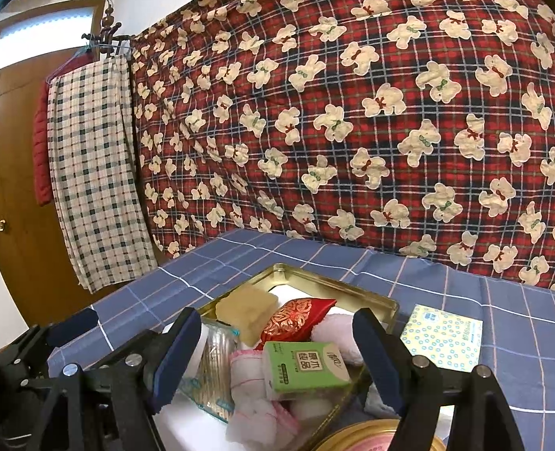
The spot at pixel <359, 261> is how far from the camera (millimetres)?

It's roughly 440 mm from the lens.

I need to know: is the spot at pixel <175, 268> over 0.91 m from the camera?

No.

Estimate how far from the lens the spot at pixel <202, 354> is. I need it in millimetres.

I'd say 195 mm.

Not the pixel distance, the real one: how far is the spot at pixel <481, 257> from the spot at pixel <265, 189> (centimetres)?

I'd say 49.4 cm.

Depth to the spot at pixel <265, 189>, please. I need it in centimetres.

56.4 cm from the camera.

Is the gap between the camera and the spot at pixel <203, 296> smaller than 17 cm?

No.

